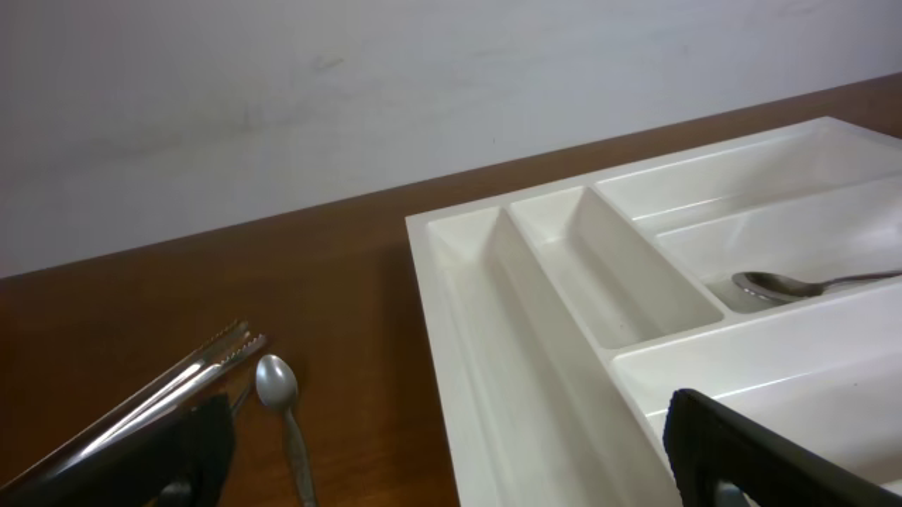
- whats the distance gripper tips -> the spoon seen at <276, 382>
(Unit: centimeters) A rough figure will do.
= 26
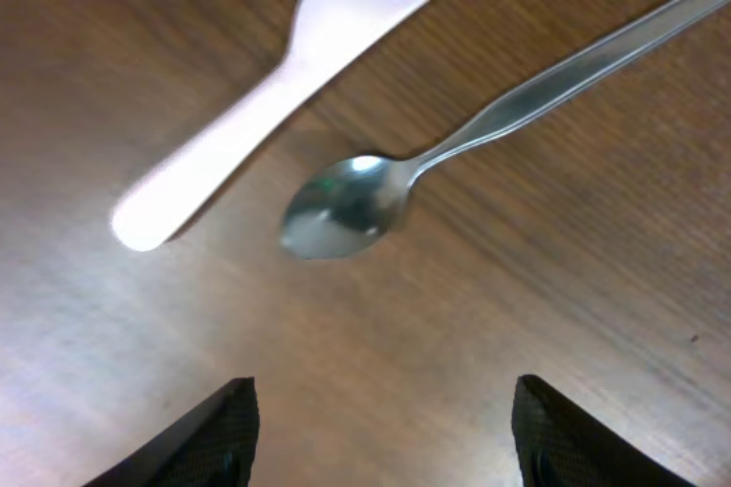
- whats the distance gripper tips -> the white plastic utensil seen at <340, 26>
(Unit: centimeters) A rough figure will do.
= 10
